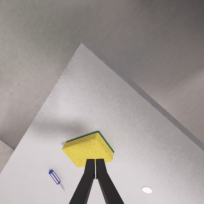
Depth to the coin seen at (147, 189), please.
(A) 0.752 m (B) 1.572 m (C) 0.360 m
(C) 0.360 m
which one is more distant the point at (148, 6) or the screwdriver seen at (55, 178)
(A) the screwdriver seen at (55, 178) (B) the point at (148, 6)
(B) the point at (148, 6)
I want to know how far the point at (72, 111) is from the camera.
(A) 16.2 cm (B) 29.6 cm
(B) 29.6 cm
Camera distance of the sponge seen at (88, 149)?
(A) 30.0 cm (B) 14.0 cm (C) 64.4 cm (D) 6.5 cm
(A) 30.0 cm
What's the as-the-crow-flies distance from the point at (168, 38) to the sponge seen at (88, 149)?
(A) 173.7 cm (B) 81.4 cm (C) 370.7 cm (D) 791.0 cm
(B) 81.4 cm
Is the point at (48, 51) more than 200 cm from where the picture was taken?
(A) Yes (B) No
(B) No
